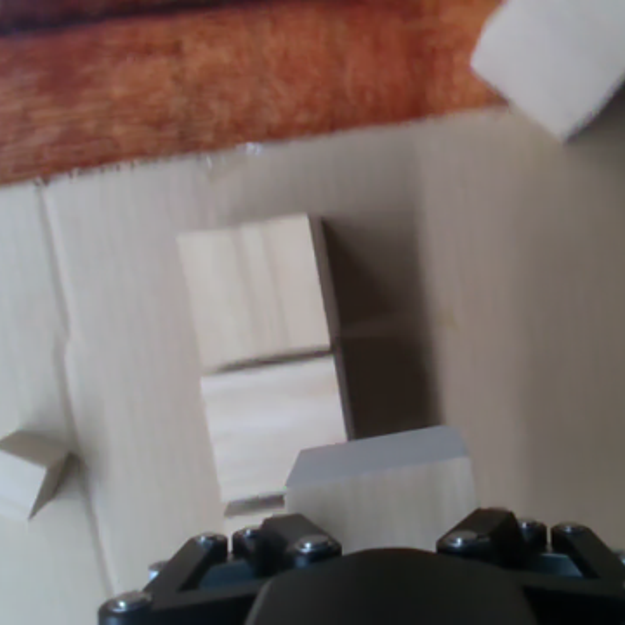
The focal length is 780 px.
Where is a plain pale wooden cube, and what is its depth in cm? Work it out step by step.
Pixel: (25, 457)
Endpoints: (5, 514), (33, 434)
Size in pixels = sqrt((33 - 5)**2 + (514 - 434)**2) = 85 px
Real size ~ 4.1 cm
Depth = focal length * real size / size in pixels = 780 * 4.1 / 85 = 37.6 cm
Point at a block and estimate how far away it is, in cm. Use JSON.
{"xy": [561, 49], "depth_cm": 34.0}
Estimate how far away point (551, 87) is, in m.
0.346
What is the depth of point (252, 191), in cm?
39.9
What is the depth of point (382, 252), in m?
0.404
